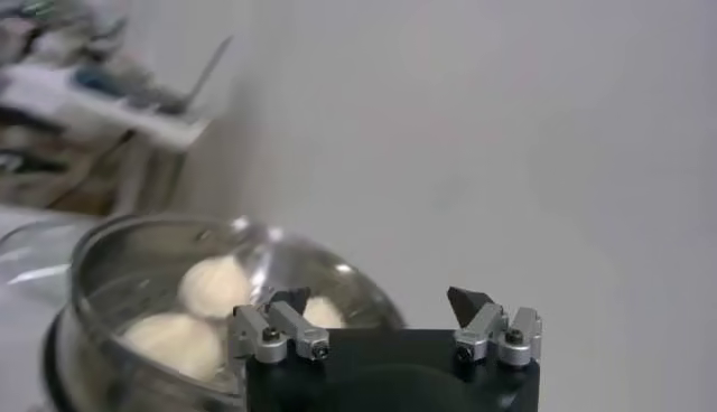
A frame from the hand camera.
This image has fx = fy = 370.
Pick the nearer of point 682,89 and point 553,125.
Point 682,89 is in front.

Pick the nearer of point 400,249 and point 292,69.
Point 400,249 is in front.

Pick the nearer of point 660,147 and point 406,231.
Point 660,147 is in front.

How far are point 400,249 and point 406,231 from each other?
Looks like 0.032 metres.

